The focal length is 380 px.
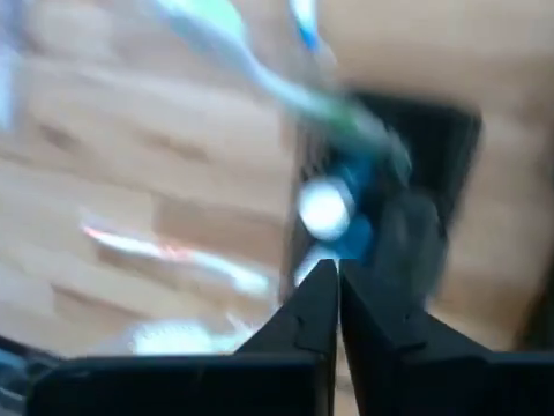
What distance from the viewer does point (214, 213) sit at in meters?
0.31

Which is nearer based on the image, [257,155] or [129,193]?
[257,155]

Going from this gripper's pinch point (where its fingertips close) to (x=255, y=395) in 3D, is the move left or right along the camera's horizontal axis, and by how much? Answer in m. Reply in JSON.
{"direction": "left", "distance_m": 0.021}

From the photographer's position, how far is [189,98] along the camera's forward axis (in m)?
0.29

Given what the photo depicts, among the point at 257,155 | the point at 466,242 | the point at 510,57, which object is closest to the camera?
the point at 510,57

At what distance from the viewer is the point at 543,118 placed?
0.692ft

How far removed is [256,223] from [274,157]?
56 mm

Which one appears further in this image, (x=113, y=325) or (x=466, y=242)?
(x=113, y=325)

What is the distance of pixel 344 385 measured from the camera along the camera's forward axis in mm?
315

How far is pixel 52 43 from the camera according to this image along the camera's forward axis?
31.2 centimetres

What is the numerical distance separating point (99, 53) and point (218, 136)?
116 mm

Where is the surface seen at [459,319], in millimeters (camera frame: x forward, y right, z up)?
(266, 136, -83)

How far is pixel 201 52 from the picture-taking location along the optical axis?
10.72 inches

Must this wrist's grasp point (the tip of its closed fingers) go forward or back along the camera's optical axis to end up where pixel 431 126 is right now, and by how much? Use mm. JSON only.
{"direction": "forward", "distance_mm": 126}

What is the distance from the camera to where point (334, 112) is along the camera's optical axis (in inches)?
9.94

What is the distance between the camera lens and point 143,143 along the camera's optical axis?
313mm

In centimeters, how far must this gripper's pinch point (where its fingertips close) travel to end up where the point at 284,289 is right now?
20.7

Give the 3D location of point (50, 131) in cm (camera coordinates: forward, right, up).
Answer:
(34.1, -19.8, 6.7)

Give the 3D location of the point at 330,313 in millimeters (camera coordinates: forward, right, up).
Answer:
(70, 10, -20)

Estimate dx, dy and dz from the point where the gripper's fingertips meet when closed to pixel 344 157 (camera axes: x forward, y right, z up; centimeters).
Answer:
(15.1, 2.8, 5.3)

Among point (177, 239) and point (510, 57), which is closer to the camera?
point (510, 57)

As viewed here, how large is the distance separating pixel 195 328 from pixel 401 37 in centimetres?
29.6

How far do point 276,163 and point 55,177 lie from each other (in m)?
0.21

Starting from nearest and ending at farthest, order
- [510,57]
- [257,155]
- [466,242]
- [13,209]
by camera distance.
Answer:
[510,57] → [466,242] → [257,155] → [13,209]

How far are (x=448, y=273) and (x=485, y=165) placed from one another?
8.0 centimetres

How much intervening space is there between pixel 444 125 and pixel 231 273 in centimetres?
20.3

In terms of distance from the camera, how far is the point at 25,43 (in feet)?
1.05
